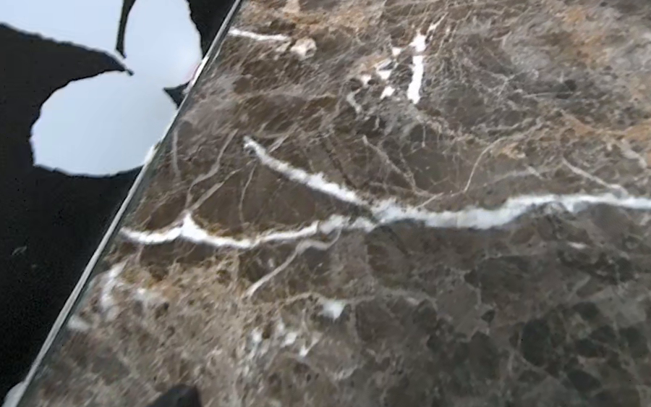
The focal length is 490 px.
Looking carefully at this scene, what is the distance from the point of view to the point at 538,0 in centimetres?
20.6

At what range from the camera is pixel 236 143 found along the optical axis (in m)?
0.260

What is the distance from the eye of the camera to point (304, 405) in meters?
0.190

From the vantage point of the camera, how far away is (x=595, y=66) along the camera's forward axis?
0.180 meters

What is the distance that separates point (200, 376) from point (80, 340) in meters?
0.069

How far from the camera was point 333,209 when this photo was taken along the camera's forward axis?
0.216 m

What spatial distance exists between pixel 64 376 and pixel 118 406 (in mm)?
36

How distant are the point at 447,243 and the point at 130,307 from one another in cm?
14.5

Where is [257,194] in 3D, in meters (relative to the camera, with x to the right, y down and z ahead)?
(-0.029, -0.006, 0.240)

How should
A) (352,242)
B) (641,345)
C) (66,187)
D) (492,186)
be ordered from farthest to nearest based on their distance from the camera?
(66,187), (352,242), (492,186), (641,345)

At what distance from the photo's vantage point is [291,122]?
0.815 ft

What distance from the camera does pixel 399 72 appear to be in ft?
0.752

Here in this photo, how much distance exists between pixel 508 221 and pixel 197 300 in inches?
5.31

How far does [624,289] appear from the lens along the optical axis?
148 mm

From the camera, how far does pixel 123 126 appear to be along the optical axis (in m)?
0.337

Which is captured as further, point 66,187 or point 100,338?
point 66,187

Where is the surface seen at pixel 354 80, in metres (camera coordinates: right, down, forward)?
(0.015, -0.058, 0.240)

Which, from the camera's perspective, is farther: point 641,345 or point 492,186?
point 492,186

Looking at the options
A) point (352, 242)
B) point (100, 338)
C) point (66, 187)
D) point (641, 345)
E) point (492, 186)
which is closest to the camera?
point (641, 345)

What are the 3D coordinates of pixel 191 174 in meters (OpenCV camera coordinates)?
(-0.064, -0.016, 0.266)

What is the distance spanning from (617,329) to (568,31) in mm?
119

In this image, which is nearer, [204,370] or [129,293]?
[204,370]

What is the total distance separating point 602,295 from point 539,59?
9.8cm
